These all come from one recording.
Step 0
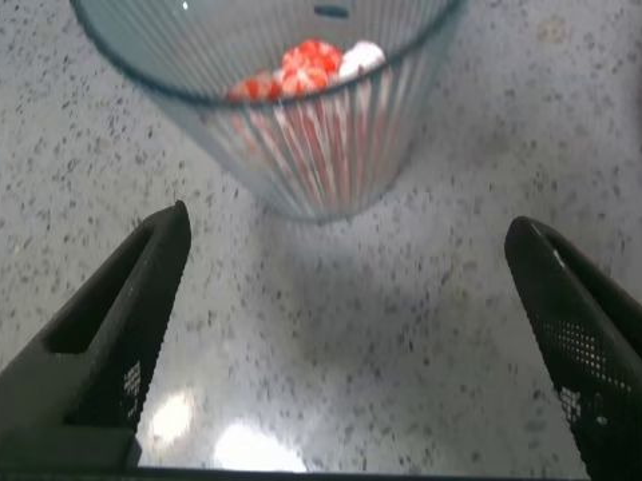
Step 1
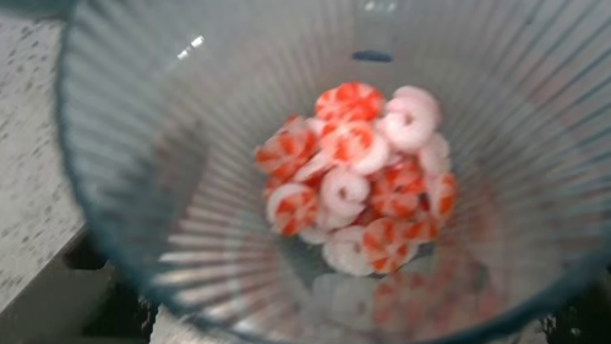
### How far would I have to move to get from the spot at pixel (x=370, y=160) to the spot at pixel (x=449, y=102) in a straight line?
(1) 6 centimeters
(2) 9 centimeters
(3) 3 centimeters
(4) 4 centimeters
4

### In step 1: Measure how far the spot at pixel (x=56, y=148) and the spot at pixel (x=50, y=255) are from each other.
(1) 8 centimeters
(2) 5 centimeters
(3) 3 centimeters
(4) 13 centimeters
2

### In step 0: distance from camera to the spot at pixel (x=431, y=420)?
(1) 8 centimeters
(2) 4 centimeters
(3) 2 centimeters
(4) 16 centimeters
4

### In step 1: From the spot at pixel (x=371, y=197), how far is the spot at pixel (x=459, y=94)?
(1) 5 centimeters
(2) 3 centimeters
1

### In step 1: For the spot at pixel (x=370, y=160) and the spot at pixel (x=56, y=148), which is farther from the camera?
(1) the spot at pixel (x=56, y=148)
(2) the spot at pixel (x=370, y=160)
1

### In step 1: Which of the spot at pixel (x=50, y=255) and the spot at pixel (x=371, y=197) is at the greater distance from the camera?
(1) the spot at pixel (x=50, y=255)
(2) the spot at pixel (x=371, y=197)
1

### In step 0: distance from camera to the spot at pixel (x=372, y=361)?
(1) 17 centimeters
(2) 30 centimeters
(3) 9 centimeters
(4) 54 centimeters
1

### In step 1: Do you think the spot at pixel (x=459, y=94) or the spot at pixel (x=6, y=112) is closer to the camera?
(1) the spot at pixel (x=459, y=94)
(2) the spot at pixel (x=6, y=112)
1

